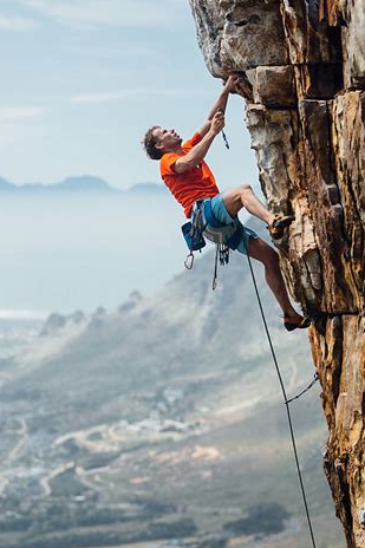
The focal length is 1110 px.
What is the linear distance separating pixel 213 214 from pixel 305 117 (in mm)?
2679

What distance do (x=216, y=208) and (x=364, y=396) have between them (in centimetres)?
418

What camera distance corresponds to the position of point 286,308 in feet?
62.8

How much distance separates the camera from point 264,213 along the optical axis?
17.6m

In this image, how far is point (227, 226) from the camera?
18582 mm

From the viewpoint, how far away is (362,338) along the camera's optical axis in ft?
53.0

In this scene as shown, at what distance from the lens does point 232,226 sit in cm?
1861

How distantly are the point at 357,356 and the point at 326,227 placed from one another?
78.8 inches

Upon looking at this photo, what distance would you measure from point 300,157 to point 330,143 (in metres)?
0.83

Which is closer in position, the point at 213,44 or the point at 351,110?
the point at 351,110

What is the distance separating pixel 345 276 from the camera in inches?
672

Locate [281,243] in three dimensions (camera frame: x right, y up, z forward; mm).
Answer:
(1594, 482, 17833)

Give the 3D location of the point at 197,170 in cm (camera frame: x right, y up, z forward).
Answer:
(26, 177, 1900)

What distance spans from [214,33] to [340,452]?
717 centimetres

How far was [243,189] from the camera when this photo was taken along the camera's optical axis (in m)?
17.9

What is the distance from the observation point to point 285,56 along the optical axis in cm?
1767

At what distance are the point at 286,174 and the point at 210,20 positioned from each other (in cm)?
292

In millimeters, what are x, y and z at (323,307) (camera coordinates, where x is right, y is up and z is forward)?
(2254, -541, 17772)

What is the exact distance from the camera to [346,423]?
17142 mm
